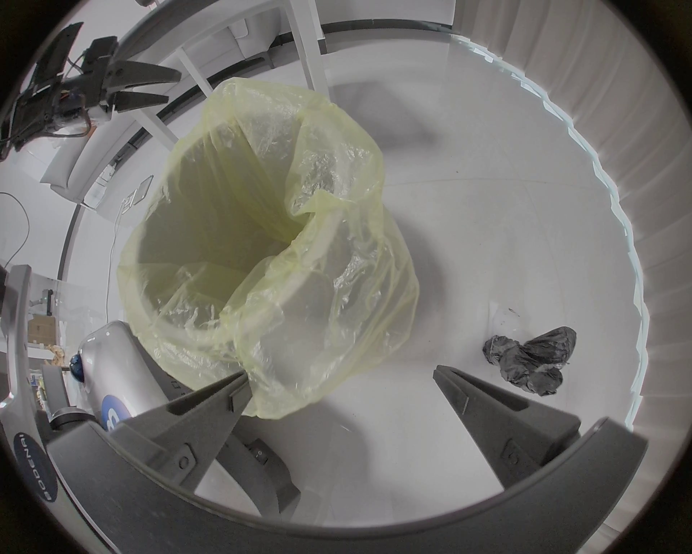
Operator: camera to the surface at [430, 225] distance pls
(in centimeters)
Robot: 33.9 cm
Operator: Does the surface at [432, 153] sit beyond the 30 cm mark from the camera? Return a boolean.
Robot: true
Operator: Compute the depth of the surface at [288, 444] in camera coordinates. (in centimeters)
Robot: 28.0 cm
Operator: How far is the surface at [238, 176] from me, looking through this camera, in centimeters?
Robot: 18.7 cm
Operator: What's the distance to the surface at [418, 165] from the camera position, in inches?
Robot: 14.7 in
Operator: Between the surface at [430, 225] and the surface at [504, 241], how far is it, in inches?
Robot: 6.6 in
